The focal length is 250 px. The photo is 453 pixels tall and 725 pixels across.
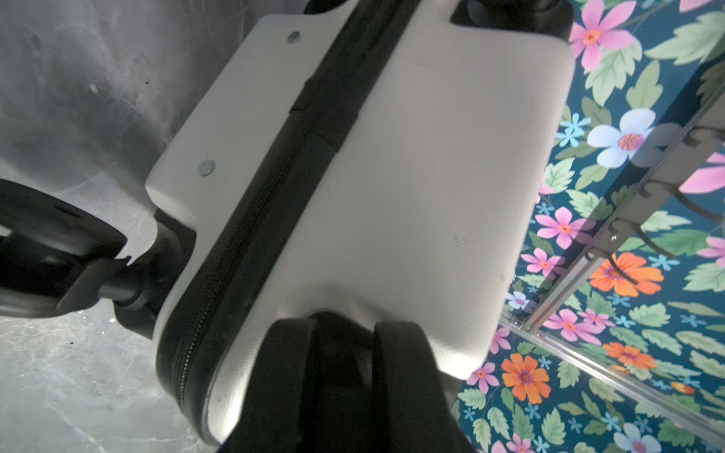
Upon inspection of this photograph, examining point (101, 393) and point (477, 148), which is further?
point (101, 393)

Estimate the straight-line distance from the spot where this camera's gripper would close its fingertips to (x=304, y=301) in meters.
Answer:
0.04

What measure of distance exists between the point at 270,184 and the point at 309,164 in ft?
0.07

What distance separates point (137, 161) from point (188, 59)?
9.3 cm

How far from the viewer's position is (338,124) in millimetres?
128

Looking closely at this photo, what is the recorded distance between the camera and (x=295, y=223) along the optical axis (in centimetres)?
12.6

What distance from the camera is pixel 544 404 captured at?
2.313 ft

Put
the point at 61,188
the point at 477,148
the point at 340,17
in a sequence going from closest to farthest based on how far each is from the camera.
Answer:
1. the point at 477,148
2. the point at 340,17
3. the point at 61,188

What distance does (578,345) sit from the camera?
0.71m

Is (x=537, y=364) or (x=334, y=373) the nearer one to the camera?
(x=334, y=373)

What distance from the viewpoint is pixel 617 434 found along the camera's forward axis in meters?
0.65

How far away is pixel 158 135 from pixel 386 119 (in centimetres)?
20.7

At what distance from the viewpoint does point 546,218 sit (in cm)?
52.4

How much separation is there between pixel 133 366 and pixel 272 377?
12.57 inches

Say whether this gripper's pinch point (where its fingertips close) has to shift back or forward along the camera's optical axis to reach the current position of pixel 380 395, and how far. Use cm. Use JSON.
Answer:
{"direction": "back", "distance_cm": 2.8}

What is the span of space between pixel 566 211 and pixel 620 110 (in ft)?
0.63

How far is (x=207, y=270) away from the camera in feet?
0.40

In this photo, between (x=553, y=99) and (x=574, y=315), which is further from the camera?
(x=574, y=315)

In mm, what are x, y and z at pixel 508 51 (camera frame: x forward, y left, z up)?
(126, -80, 84)

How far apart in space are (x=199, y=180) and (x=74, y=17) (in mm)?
124

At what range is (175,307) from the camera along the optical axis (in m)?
0.12

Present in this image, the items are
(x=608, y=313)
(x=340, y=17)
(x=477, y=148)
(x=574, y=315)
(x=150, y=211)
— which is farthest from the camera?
(x=574, y=315)

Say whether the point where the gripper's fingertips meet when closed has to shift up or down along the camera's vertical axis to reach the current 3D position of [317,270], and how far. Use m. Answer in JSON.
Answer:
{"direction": "up", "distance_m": 0.033}

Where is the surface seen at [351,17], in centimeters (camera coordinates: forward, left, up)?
(14.9, -0.2, 11.8)

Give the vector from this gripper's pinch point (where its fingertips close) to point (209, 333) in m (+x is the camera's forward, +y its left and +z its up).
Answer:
(0.016, 0.060, 0.009)

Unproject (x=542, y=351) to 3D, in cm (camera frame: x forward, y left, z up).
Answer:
(77.5, -59.8, -35.1)

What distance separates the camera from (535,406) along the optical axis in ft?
2.32
